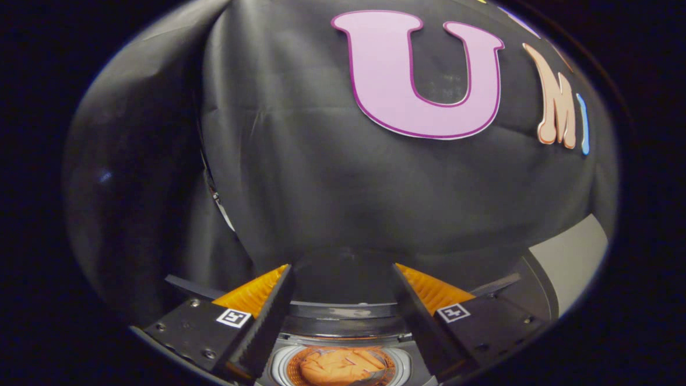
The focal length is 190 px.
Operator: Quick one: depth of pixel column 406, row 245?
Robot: approx. 38.6 centimetres
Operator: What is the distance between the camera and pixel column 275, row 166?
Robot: approx. 31.0 centimetres
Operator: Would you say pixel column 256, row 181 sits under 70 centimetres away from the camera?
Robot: yes
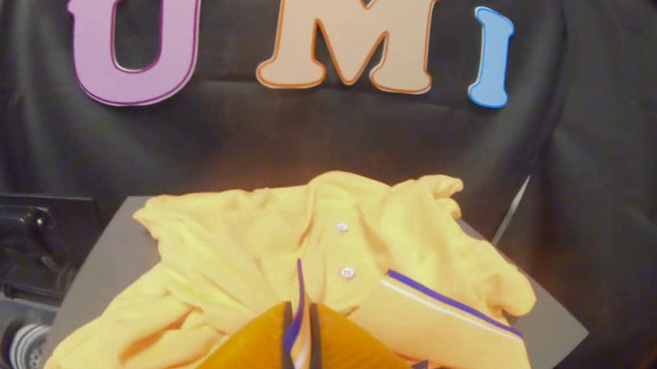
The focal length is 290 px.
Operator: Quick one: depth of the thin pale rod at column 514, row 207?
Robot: approx. 78.1 centimetres
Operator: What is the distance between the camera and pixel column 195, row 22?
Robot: approx. 35.6 centimetres
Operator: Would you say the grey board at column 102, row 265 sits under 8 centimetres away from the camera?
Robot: no
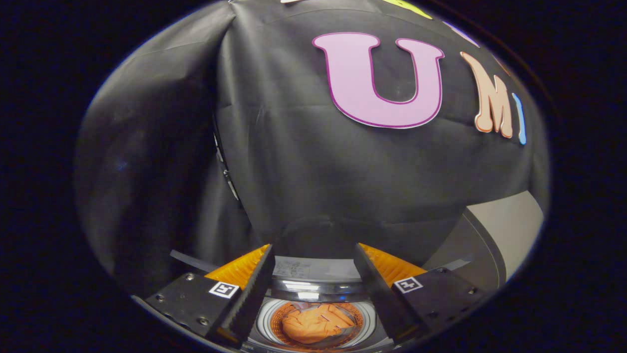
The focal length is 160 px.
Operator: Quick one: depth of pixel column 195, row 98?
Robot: approx. 20.4 centimetres
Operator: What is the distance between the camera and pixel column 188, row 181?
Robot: approx. 24.3 centimetres
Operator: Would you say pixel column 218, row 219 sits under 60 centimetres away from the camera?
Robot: yes
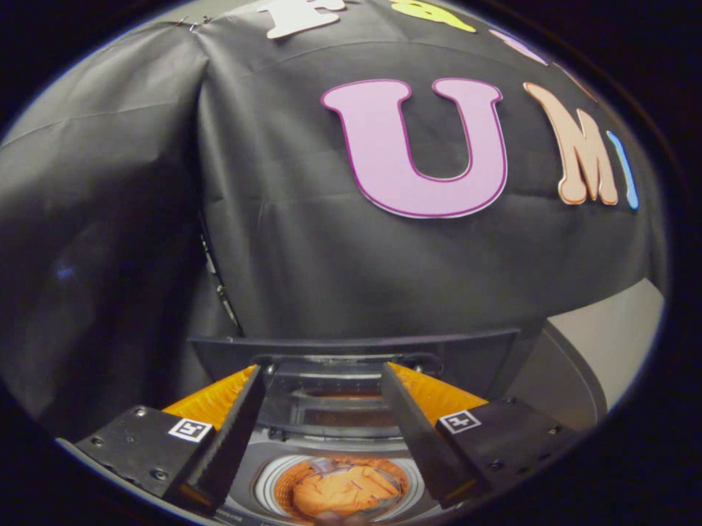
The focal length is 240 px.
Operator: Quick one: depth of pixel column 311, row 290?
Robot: approx. 44.0 centimetres
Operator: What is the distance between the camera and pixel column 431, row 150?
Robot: approx. 33.6 centimetres
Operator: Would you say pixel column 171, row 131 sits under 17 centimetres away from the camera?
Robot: no
